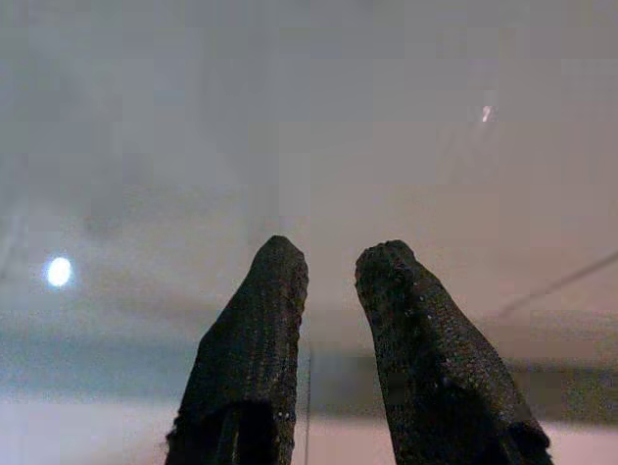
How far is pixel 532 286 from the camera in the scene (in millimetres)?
242

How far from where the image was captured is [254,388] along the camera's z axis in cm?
5.9

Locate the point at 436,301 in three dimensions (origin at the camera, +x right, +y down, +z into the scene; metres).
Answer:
(0.023, 0.013, 0.072)

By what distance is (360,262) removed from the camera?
0.10 meters

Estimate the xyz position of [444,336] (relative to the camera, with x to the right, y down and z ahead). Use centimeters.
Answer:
(2.2, 1.7, 6.5)

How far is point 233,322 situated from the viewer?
0.07m

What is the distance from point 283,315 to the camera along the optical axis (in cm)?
7.1

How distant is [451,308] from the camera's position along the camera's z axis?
7.1 cm

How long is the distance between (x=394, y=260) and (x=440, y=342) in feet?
0.09

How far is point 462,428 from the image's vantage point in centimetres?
5.9

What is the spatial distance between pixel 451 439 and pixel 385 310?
0.094ft

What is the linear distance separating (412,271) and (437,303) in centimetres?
1.0

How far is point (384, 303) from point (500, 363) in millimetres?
26

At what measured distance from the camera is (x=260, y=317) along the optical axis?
69mm

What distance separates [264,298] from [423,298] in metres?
0.03

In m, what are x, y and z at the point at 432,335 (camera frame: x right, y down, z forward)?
(0.021, 0.017, 0.065)

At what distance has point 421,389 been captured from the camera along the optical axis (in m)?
0.07
